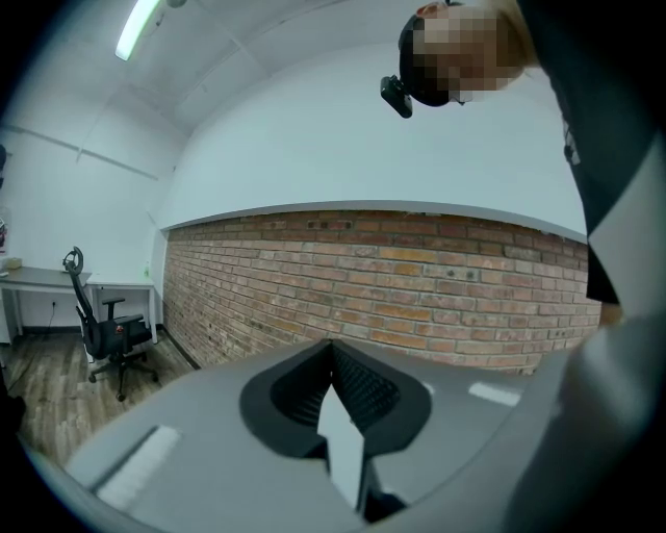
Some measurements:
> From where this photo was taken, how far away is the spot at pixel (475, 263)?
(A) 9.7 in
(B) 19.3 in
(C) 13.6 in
(B)
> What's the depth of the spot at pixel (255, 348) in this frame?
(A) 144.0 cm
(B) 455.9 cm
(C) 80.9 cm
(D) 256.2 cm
(C)
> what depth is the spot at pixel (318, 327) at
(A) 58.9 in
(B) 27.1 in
(B)
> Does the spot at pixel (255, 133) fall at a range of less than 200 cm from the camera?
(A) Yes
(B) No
(A)
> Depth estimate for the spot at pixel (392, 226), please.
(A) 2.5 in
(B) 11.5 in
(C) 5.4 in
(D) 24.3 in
(D)
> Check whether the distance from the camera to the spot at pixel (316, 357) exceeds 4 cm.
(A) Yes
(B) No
(A)
